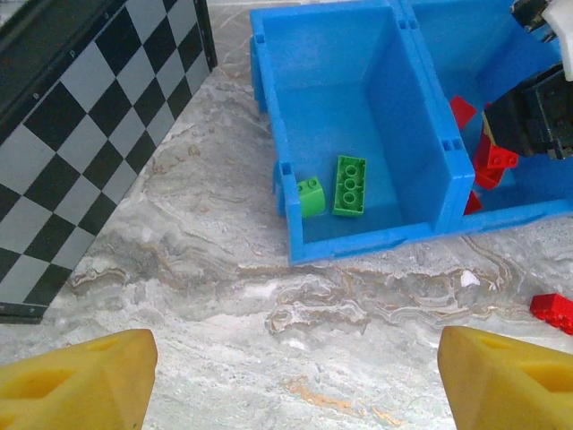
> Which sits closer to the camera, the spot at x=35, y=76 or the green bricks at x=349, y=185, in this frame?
spot at x=35, y=76
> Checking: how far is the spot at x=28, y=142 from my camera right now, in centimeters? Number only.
24.2
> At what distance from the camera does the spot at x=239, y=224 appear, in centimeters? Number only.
38.6
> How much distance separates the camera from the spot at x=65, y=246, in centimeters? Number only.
33.0
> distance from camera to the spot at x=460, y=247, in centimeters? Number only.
39.5
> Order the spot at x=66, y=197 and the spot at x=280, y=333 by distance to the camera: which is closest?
spot at x=66, y=197
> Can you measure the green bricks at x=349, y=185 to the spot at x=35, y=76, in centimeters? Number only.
28.9
